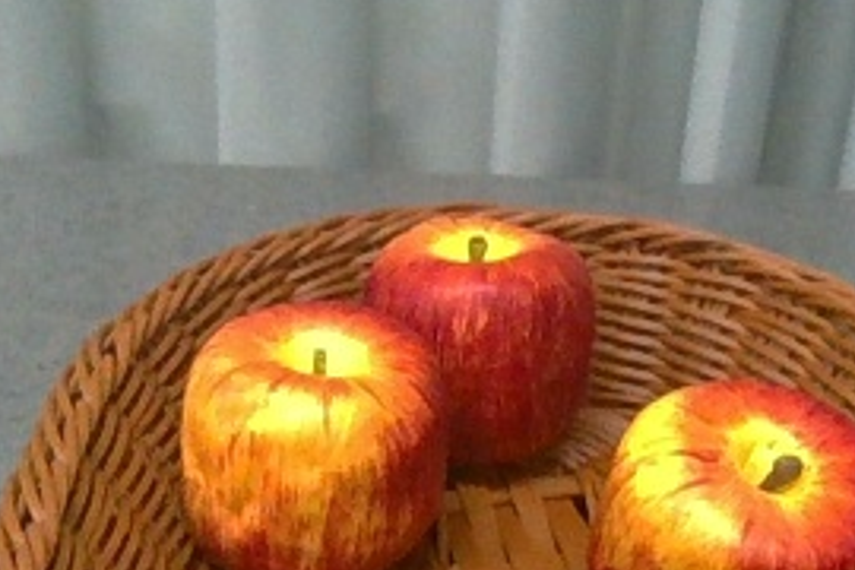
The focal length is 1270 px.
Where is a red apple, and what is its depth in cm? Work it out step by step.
Location: (495, 296)
Endpoints: (440, 215), (559, 436)
Size in pixels = sqrt((559 - 440)^2 + (436 - 215)^2) = 251 px
Actual size ≈ 7.4 cm
Depth = focal length * actual size / size in pixels = 1270 * 7.4 / 251 = 37.4 cm
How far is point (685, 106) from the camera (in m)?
0.661
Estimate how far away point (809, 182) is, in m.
0.683
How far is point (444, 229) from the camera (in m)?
0.377
